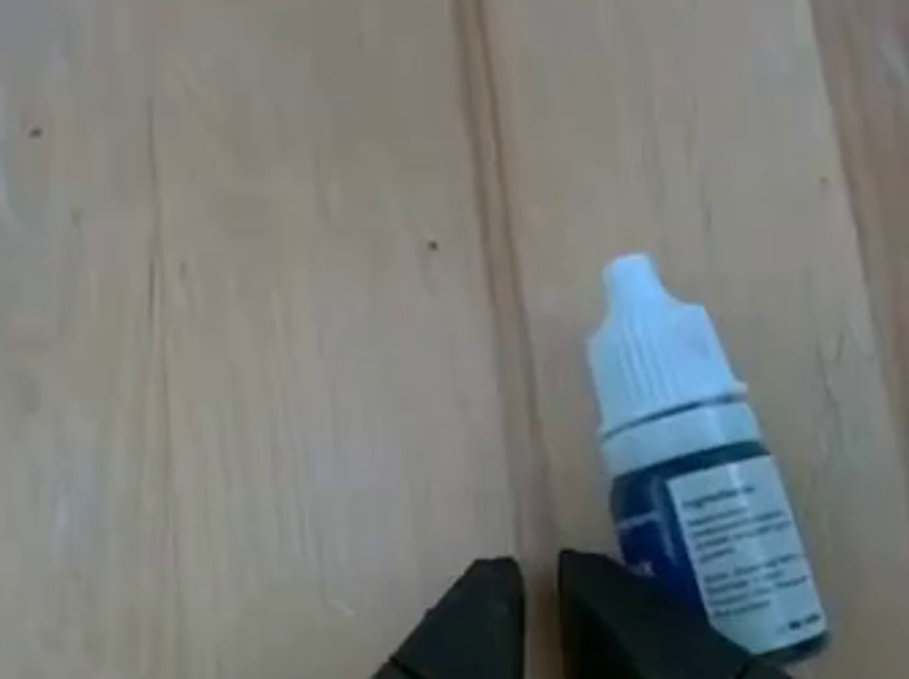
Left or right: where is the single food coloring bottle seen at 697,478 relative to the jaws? right
